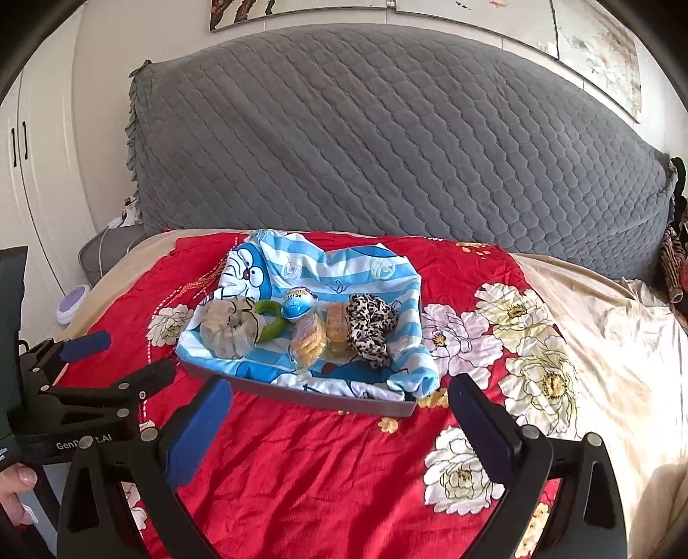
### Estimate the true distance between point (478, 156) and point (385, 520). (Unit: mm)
It comes to 704 millimeters.

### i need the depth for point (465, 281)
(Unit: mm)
433 millimeters or so.

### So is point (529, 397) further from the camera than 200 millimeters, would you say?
Yes.

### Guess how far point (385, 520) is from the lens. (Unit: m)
Somewhere near 0.176 meters.

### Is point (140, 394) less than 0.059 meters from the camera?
No.

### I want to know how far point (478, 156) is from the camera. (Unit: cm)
Depth: 50.9 centimeters.

